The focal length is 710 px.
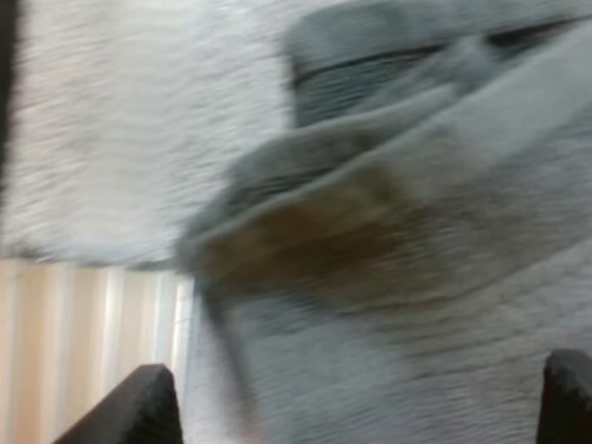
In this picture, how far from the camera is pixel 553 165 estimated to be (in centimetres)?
20.7

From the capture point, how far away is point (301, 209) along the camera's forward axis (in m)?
0.22

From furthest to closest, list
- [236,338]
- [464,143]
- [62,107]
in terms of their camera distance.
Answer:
[62,107] → [236,338] → [464,143]

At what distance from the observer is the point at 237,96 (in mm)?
267

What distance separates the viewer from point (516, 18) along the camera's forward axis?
0.694ft

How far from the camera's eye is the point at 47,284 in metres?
0.27

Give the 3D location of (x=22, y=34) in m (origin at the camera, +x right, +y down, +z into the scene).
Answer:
(-0.104, -0.072, 0.281)

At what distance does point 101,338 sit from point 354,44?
0.14 m

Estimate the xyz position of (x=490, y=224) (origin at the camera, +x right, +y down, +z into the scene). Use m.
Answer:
(0.058, 0.001, 0.211)

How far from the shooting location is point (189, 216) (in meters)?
0.27

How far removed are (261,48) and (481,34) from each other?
8.4 centimetres

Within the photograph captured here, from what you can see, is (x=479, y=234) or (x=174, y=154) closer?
(x=479, y=234)

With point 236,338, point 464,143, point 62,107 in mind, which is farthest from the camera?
point 62,107

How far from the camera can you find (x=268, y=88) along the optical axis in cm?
26.5

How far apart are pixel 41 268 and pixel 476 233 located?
16.1 cm

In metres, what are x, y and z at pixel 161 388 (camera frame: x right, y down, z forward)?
(-0.017, 0.021, 0.091)

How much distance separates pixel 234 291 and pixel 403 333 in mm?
57

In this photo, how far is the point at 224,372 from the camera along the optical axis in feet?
0.82

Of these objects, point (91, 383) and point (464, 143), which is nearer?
point (464, 143)

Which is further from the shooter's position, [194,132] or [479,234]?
[194,132]

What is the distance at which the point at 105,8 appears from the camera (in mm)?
268

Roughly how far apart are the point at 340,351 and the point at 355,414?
19mm

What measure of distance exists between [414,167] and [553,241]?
0.156 ft
